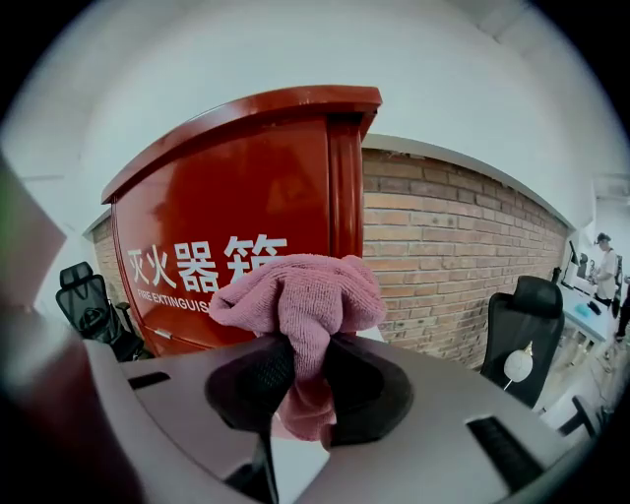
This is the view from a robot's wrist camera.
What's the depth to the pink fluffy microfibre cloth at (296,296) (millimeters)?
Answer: Around 79 mm
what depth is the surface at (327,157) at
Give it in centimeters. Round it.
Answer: Around 8 cm
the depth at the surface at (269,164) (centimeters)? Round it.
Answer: Around 8 cm
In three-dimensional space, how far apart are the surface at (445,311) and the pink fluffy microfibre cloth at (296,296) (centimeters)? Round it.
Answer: Around 85 cm
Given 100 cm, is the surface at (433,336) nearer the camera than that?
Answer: Yes
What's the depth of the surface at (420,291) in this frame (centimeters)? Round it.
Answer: Around 55 cm
